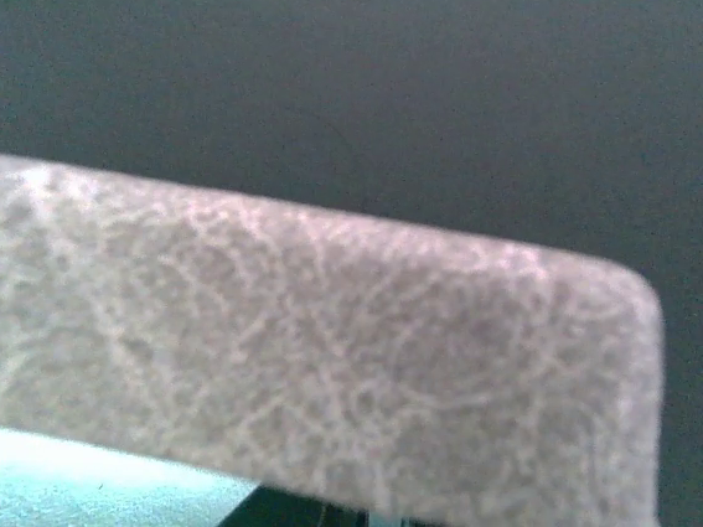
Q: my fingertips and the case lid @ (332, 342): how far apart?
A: 7.2 cm
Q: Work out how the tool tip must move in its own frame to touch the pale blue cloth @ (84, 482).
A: 6.5 cm left, 2.2 cm down, 0.4 cm back
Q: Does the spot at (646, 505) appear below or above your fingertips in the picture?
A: below
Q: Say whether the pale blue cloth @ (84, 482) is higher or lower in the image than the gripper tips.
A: lower
